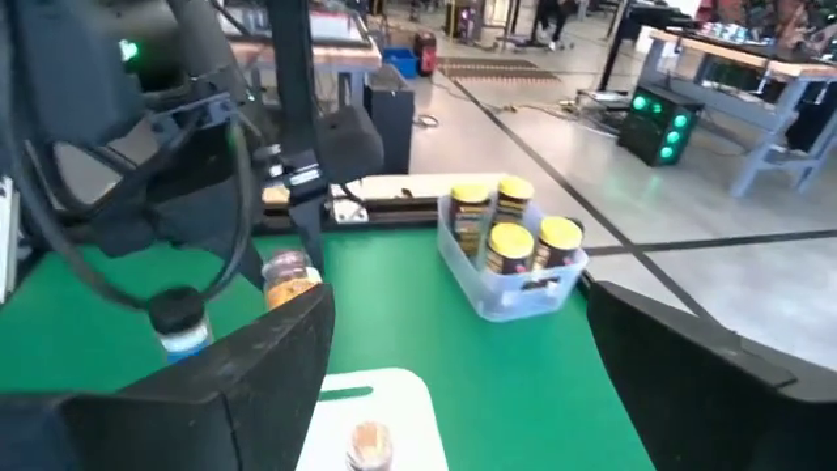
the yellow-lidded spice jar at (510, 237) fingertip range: 0.397 metres
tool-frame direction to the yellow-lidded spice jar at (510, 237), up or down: down
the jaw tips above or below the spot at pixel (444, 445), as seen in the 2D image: above
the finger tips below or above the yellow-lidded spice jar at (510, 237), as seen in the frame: below
